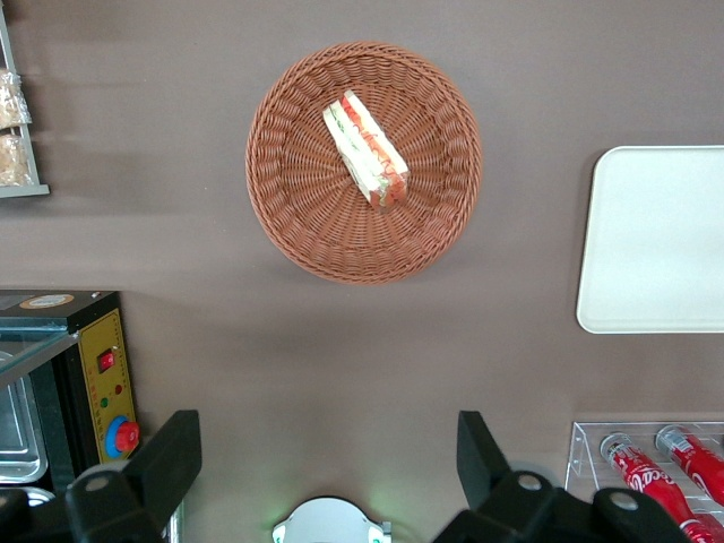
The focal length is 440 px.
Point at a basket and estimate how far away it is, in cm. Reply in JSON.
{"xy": [295, 216], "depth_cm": 59.7}
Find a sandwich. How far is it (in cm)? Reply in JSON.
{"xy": [364, 148], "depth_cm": 49.3}
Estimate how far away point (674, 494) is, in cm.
57.6
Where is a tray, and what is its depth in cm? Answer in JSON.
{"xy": [656, 242], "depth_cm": 60.8}
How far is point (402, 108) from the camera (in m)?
0.56
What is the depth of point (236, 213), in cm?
60.9
